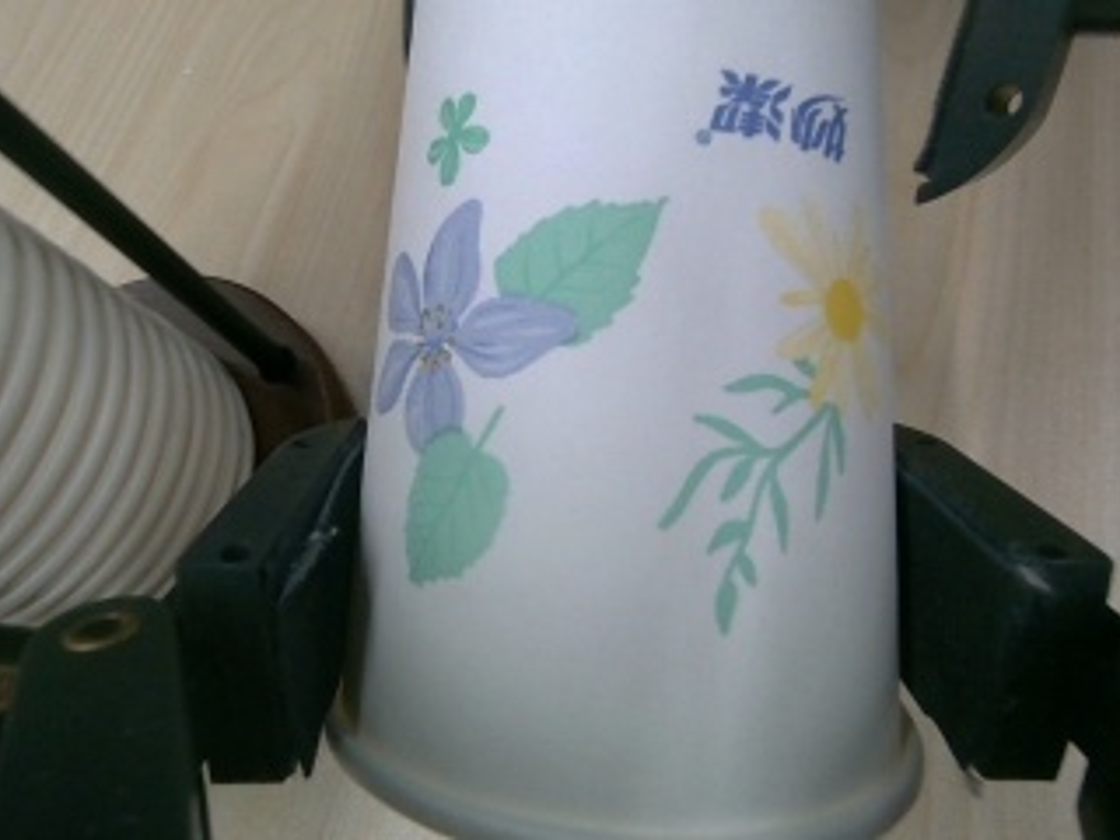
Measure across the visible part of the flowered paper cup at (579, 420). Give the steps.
Real size ~ 4.7 cm
Edge pixels: (372, 420), (890, 420)
Apparent size = 890 - 372 = 518 px
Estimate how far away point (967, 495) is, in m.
0.069
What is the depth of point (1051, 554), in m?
0.060
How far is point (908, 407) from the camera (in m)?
0.149
